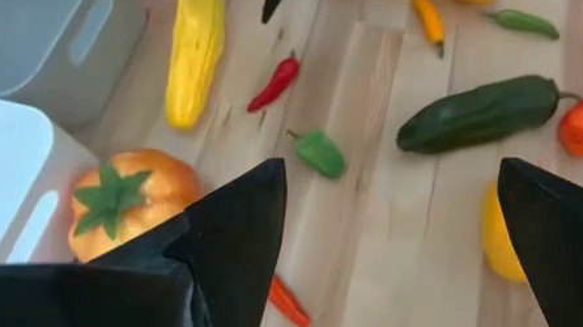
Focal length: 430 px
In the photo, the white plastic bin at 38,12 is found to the left of the gripper.
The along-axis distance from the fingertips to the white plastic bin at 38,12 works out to 27.0 centimeters.
